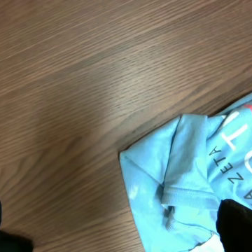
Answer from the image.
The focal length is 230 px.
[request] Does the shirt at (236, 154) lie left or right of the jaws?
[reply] Right
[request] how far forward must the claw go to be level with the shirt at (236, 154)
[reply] 0.181 m
